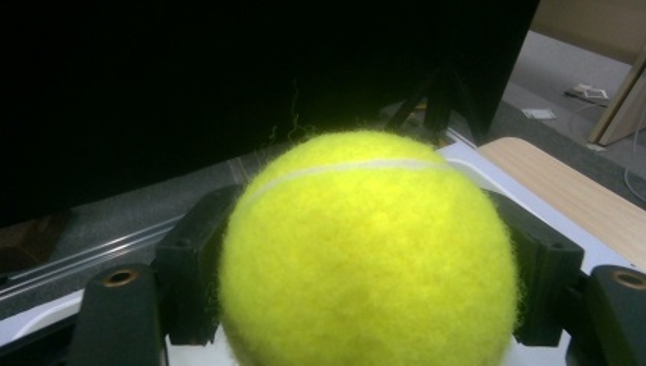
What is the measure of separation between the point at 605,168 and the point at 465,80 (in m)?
0.66

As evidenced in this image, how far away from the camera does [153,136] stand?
100.0 centimetres

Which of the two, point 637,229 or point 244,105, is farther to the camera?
point 244,105

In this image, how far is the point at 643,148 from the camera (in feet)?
4.52

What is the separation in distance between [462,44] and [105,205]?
1.45 metres

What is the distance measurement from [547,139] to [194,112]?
57.00 inches

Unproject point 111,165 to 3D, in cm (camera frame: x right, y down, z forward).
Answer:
(-64.7, -5.3, 101.2)

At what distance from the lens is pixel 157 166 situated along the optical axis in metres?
1.08

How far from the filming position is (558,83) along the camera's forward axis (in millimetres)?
1801

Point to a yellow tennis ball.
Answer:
(369, 253)

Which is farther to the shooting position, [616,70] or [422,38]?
[616,70]

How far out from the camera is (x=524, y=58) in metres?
2.05

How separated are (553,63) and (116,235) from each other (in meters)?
2.43

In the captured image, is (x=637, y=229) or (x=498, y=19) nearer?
(x=637, y=229)

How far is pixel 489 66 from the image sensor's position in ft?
3.87

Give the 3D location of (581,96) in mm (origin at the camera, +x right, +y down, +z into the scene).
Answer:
(1322, -438, 1679)

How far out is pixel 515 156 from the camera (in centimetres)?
41.2

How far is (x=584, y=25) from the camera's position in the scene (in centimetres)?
131.4
